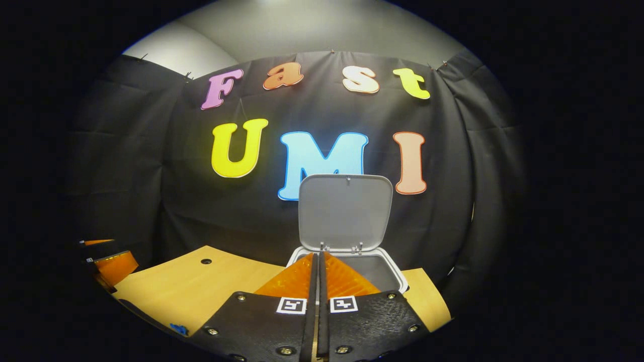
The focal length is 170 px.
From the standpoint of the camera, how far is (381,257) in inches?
12.23

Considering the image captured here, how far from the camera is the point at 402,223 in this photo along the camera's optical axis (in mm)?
594

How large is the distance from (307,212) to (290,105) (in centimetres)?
57.5

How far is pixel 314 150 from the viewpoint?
0.620 m

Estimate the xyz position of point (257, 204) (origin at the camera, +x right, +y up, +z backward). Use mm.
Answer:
(-255, -94, -627)

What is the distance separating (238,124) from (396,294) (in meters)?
0.801

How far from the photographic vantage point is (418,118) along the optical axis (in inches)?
23.33

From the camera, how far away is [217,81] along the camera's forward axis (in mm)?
609

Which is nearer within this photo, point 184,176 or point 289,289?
point 289,289

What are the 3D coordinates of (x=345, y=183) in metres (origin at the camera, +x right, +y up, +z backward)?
(0.053, 0.002, -0.318)

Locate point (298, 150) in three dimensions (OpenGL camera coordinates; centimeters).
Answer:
(-8.3, 15.7, -62.3)

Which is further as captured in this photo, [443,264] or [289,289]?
[443,264]

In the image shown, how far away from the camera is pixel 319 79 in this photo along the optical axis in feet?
2.075

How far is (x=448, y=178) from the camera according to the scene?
0.575 metres

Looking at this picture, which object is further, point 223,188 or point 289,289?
point 223,188

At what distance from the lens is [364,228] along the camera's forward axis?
13.23 inches

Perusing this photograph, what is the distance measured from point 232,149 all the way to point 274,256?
572mm

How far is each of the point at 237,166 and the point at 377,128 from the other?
2.035 feet

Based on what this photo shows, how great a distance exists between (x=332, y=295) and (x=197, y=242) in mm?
899

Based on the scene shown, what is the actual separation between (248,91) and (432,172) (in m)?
0.990

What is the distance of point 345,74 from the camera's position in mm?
625
